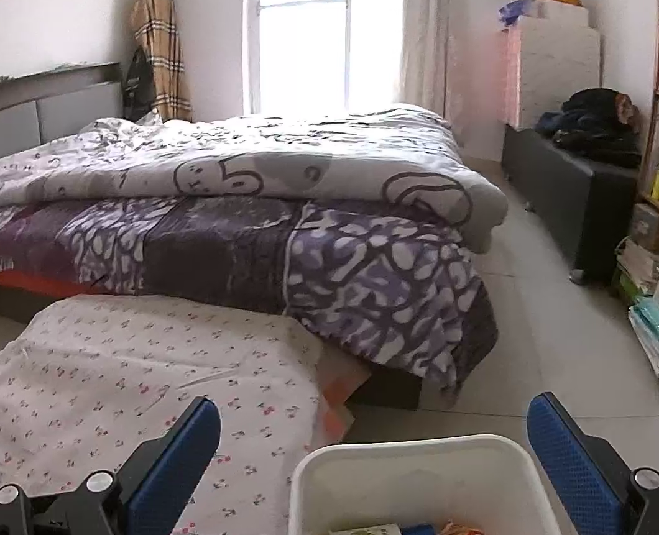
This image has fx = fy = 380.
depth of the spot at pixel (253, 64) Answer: 243.8 centimetres
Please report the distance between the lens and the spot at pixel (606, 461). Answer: 6.3 centimetres
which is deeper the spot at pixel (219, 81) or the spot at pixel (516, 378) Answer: the spot at pixel (219, 81)
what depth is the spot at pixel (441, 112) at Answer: 217.0 centimetres
